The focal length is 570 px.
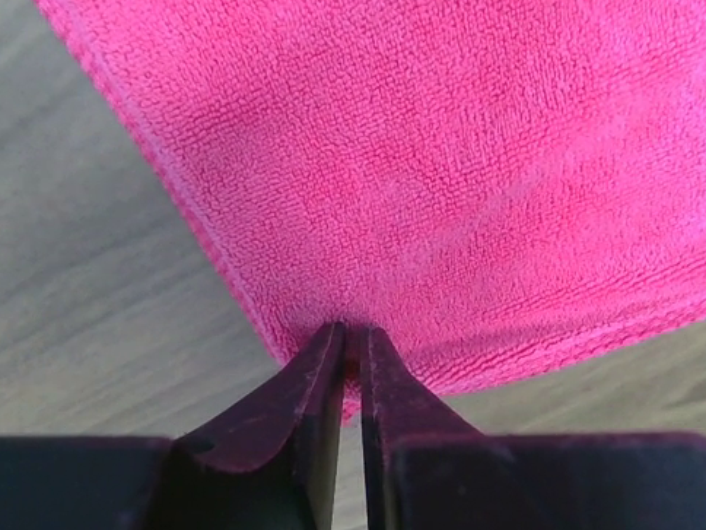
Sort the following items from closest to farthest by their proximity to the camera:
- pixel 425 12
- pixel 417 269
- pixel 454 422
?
pixel 454 422 < pixel 425 12 < pixel 417 269

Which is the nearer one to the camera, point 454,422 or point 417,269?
point 454,422

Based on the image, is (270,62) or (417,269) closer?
(270,62)

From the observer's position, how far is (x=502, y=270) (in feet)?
0.450

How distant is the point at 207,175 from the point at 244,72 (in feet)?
0.080

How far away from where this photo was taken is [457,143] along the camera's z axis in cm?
12.1

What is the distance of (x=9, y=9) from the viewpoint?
110mm

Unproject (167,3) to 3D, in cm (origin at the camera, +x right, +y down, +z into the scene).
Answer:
(-3.5, -4.9, 10.8)

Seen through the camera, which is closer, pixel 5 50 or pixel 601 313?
pixel 5 50

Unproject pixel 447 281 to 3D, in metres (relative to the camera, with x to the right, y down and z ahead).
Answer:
(0.023, 0.004, 0.139)

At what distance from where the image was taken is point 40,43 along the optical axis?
113 millimetres

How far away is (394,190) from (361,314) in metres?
0.034

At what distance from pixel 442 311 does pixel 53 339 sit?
0.336 feet

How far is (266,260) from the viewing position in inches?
5.38

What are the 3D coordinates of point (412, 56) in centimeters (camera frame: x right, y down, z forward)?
(1.2, -4.1, 11.3)

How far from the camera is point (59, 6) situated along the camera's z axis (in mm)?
108

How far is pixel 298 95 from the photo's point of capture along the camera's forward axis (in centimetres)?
11.6

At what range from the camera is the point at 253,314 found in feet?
0.474

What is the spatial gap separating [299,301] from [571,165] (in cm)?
7.1

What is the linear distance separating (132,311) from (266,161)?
0.184 feet

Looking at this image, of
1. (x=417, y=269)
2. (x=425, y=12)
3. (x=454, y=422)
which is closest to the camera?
(x=454, y=422)

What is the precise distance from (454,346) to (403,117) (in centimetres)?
6.2

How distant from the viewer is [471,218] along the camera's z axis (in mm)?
130
